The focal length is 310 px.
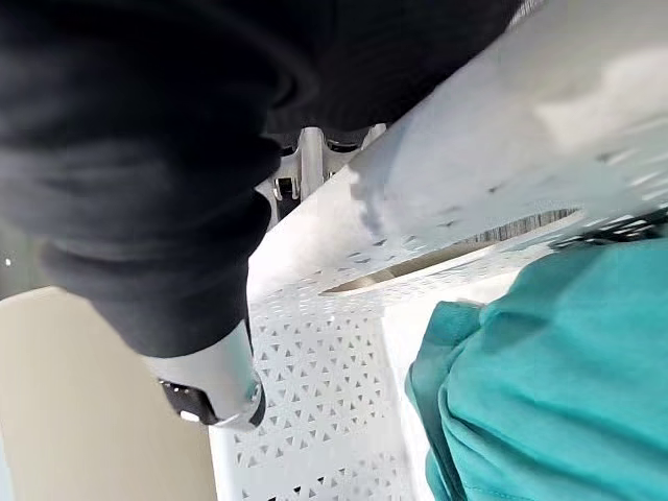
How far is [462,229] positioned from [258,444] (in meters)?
0.205

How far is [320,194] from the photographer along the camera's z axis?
0.094 m

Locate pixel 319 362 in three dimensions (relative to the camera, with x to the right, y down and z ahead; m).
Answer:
(-0.004, 0.080, 0.255)

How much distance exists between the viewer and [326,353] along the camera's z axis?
260mm

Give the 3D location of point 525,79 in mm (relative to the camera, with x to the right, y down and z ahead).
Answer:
(28, -26, 44)

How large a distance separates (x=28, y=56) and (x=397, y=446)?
323mm

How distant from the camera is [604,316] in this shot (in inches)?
4.11

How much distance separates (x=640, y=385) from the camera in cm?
9.2

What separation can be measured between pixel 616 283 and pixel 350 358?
199mm

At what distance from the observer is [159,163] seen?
0.129 ft

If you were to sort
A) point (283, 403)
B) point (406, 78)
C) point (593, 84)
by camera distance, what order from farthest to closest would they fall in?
point (283, 403) → point (406, 78) → point (593, 84)

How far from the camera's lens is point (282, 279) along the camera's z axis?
134mm

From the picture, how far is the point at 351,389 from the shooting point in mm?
265

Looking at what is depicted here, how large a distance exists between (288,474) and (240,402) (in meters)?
0.170

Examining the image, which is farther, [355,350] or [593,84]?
[355,350]

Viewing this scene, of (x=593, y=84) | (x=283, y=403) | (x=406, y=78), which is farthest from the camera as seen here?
(x=283, y=403)

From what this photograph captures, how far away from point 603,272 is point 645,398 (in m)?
0.039

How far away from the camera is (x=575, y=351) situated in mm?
110

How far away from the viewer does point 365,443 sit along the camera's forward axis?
25.9cm

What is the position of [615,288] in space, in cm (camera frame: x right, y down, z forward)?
(9.5, 0.8, 10.2)

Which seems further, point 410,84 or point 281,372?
point 281,372

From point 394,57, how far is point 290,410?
232mm
